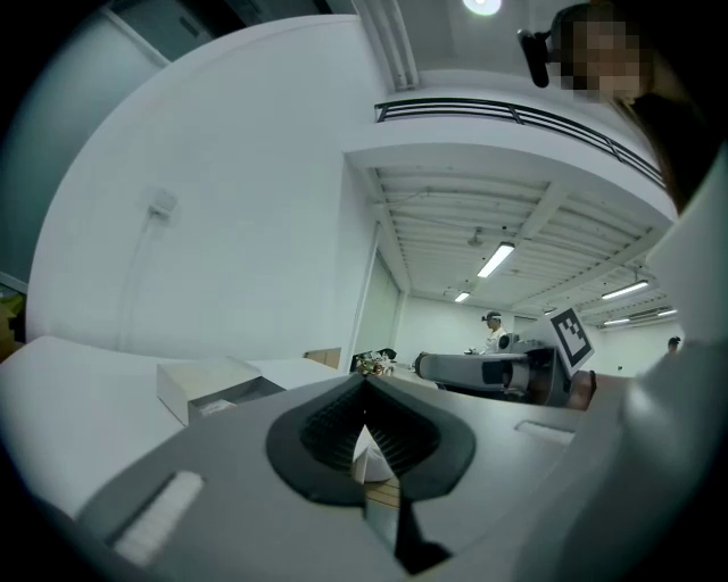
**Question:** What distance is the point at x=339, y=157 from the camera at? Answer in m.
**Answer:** approx. 1.164 m

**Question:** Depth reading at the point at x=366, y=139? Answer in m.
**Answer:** approx. 1.145 m

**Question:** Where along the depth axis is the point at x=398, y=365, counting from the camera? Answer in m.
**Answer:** approx. 3.874 m

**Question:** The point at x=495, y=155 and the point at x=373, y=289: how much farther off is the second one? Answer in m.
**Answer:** approx. 1.976 m

